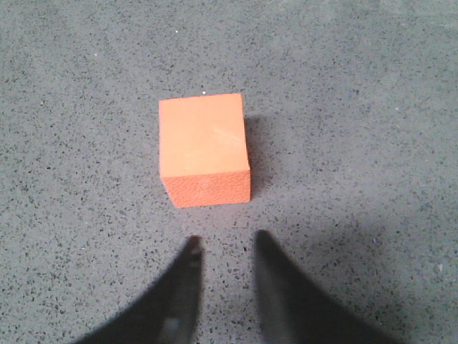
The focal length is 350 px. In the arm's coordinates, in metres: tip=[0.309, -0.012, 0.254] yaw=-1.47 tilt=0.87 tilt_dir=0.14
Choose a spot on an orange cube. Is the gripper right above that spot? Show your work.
Orange cube: at (204, 168)
Spot straight below the gripper: (246, 314)
Error right in the image ≈ -0.022 m
Error up in the image ≈ 0.081 m
Image right, in the arm's axes = (cos(yaw), sin(yaw)) = (cos(-1.47), sin(-1.47)) = (0.101, -0.995)
Image up, in the arm's axes = (-sin(yaw), cos(yaw)) = (0.995, 0.101)
Move = error right × image right + error up × image up = -0.022 × (0.101, -0.995) + 0.081 × (0.995, 0.101) = (0.078, 0.030) m
Target = tip + move = (0.309, -0.012) + (0.078, 0.030) = (0.387, 0.018) m
Distance to move = √(0.078² + 0.030²) = 0.084 m
Lined up (within 0.02 m)? 0.084 ≥ 0.02, so no
